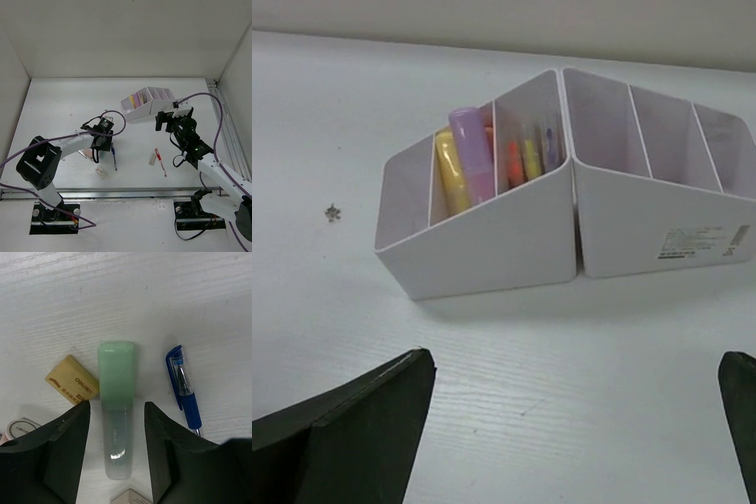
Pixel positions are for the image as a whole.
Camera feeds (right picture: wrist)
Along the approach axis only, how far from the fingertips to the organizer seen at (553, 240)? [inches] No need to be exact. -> roughly 7 inches
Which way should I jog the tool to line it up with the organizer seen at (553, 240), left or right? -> left
